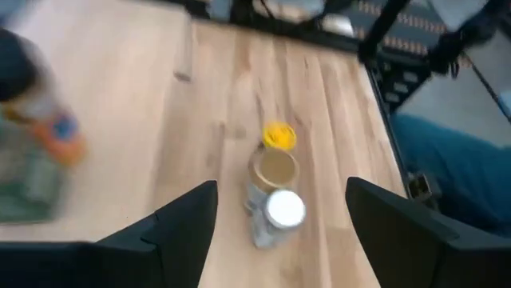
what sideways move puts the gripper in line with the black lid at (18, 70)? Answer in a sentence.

My estimate is 6.2 in left.

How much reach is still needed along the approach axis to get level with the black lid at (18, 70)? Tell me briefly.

About 2.7 in.

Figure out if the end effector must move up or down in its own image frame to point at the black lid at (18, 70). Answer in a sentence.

Nudge it up.

